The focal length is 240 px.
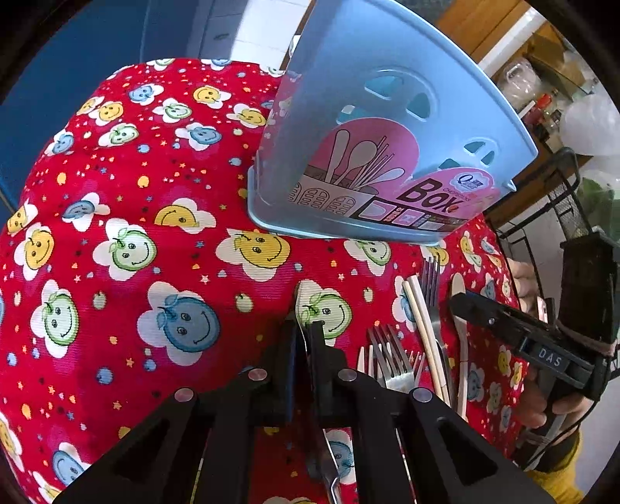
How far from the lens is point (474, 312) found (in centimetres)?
15.2

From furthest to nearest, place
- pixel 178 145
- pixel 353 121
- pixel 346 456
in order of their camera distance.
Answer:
pixel 178 145 → pixel 346 456 → pixel 353 121

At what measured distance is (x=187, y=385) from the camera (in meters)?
0.09

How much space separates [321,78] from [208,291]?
0.10 meters

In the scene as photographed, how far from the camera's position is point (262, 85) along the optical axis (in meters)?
0.22

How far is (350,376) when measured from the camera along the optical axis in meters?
0.08

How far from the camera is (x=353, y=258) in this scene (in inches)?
5.66

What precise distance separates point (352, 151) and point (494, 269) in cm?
26.0

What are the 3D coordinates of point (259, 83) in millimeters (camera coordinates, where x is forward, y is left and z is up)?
(215, 53, 210)

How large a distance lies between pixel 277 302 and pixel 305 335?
0.071 feet

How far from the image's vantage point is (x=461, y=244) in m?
0.24

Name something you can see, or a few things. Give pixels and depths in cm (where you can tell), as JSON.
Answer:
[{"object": "blue utensil box", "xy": [388, 155], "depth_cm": 9.7}, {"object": "metal spoon", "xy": [331, 477]}]

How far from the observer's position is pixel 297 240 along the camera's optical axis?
0.14 metres

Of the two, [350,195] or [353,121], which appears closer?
[353,121]

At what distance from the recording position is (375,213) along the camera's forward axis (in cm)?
14.1

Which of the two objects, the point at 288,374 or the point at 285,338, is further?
the point at 285,338

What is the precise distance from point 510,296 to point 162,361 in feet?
1.28

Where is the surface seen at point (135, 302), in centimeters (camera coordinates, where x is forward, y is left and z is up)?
(9.2, 8.1, -1.8)
